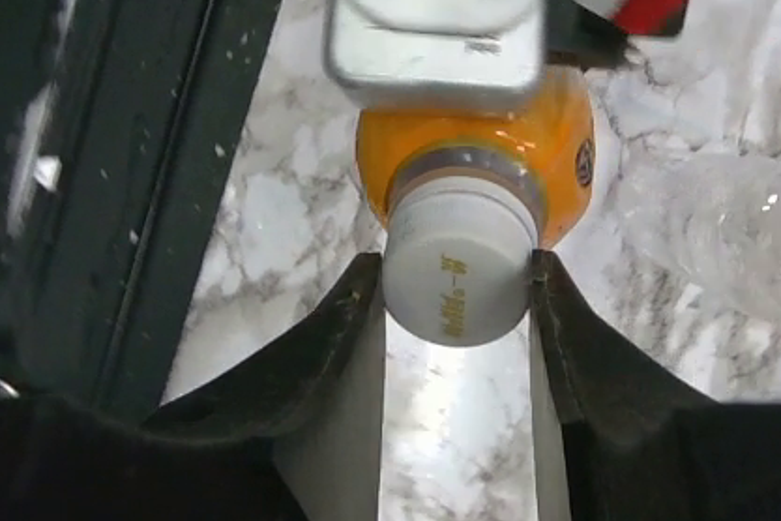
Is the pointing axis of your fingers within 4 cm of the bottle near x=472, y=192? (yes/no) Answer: yes
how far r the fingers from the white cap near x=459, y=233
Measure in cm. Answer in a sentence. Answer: The separation between the fingertips and the white cap near x=459, y=233 measures 1.6 cm.
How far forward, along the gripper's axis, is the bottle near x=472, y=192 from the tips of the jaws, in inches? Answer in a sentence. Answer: Along where the gripper points, the separation between its tips and the bottle near x=472, y=192 is 0.3 in.
